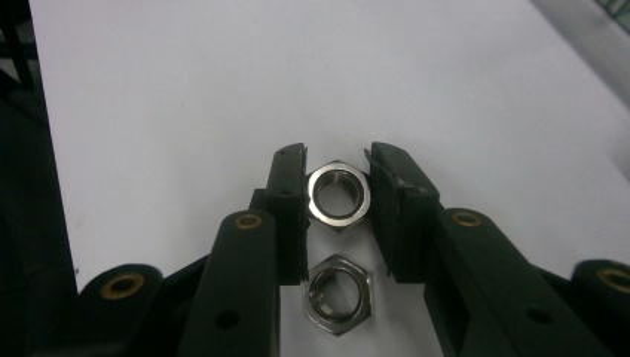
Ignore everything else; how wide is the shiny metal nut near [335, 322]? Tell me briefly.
Roughly 19 mm.
